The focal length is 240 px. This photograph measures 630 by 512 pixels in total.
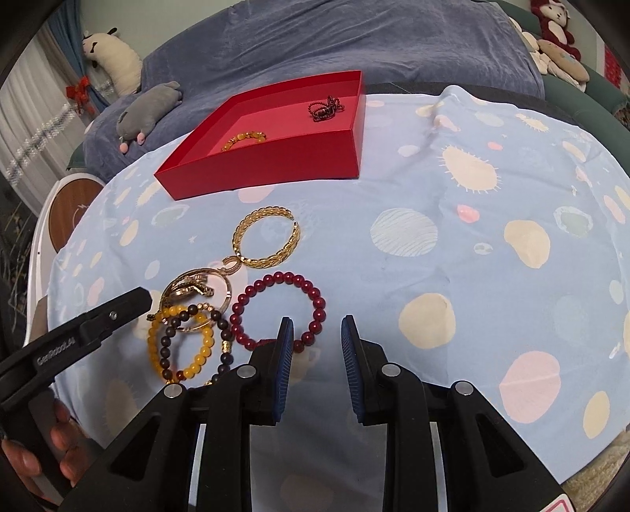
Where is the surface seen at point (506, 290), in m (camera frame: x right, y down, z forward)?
(0.123, 0.017, 0.122)

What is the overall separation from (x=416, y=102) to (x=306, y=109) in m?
0.174

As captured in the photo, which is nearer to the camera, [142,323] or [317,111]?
[142,323]

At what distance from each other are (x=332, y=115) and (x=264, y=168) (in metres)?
0.160

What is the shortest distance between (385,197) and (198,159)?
18.8 cm

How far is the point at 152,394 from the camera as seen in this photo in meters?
0.140

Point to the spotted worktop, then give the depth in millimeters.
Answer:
(473, 244), 146 millimeters

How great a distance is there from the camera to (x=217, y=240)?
211 millimetres

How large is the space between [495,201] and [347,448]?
0.211 meters

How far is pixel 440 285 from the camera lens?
0.453 ft

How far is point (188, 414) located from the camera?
0.061 metres

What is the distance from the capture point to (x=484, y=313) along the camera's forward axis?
12.0cm

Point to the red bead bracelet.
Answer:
[278, 311]

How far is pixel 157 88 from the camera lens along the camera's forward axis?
847 millimetres

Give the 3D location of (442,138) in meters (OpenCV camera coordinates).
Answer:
(0.132, -0.132, 0.205)

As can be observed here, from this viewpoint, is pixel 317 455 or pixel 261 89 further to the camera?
pixel 261 89

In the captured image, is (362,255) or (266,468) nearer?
(266,468)

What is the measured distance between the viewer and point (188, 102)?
0.909 m

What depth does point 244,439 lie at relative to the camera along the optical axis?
2.05 inches
